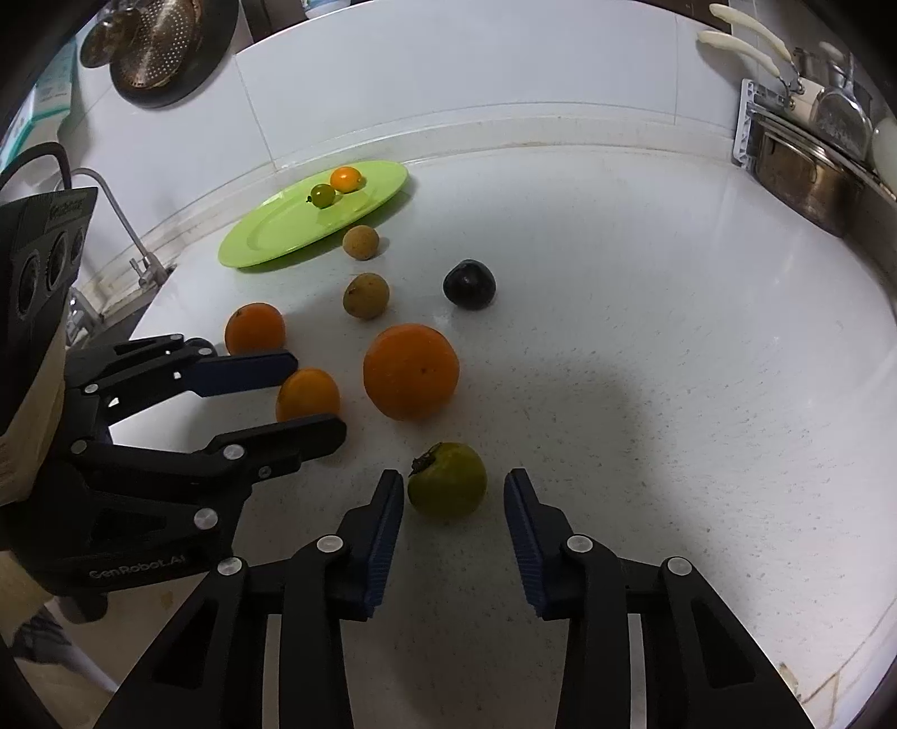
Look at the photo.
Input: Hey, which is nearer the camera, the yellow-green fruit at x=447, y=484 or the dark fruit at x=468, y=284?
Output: The yellow-green fruit
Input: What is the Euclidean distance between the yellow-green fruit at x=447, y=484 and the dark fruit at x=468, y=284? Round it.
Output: 11 cm
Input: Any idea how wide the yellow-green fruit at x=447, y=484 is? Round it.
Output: 3 cm
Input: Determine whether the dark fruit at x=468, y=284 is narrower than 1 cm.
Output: Nope
